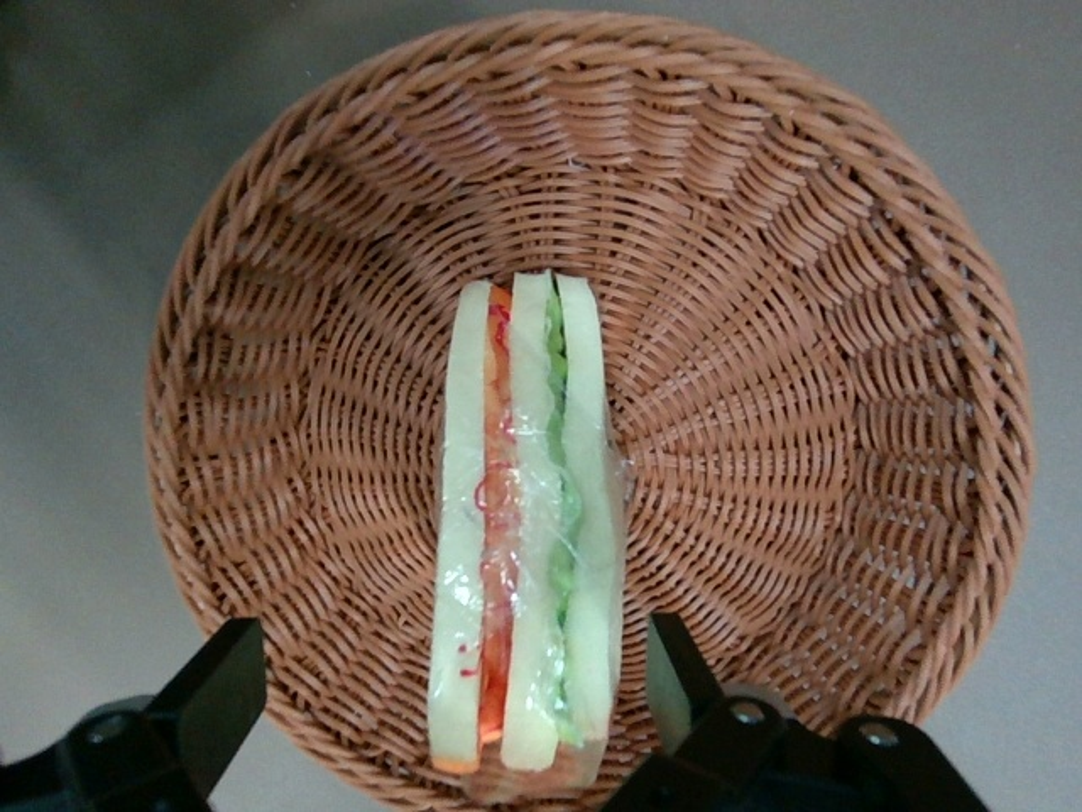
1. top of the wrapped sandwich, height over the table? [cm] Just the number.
12.9
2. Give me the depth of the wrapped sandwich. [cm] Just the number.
16.4
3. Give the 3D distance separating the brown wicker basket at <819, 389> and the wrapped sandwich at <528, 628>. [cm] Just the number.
14.3
